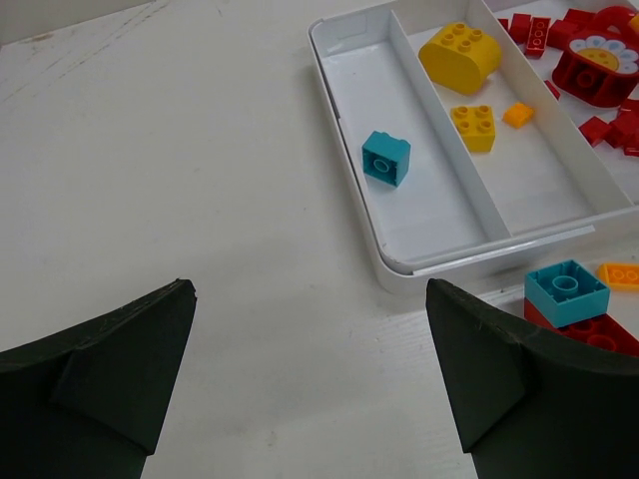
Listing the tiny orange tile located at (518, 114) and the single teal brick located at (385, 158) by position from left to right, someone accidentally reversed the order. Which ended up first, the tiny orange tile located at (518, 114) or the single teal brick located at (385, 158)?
the tiny orange tile
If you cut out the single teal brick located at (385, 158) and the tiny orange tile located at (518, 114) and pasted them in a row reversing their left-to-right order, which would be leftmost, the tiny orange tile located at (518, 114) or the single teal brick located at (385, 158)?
the tiny orange tile
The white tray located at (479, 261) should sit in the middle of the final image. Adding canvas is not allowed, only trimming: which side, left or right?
left
